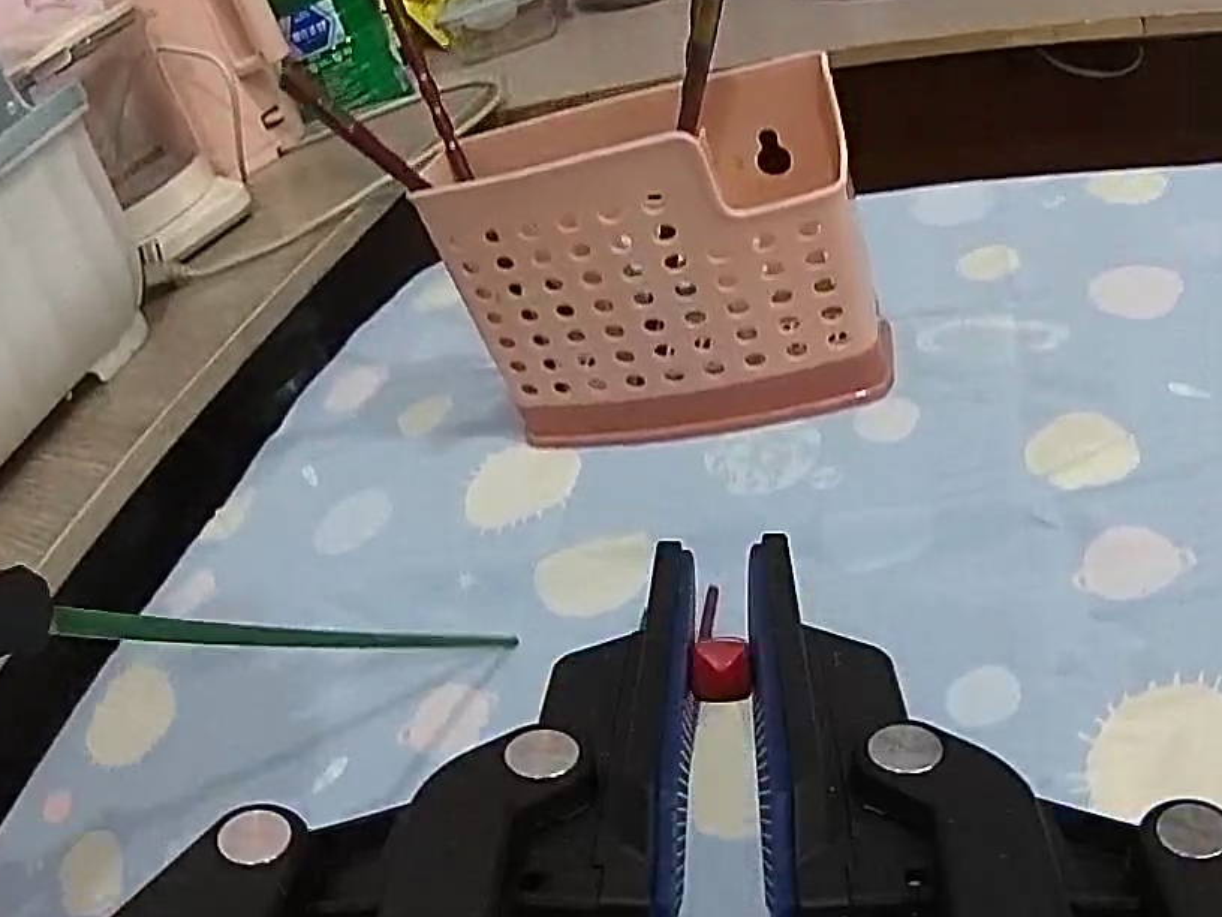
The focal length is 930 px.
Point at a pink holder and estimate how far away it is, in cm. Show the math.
Pixel: (647, 279)
Opposite edges: (612, 96), (691, 435)
Apparent span = √((691 - 612)² + (435 - 96)²) = 348 px
Physical span ≈ 16.1 cm
Depth = focal length × physical span / apparent span = 930 × 16.1 / 348 = 43.0 cm
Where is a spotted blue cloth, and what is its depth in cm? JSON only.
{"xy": [1206, 496], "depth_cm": 31.4}
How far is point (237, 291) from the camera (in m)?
0.589
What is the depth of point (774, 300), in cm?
39.8
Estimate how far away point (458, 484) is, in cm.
45.2
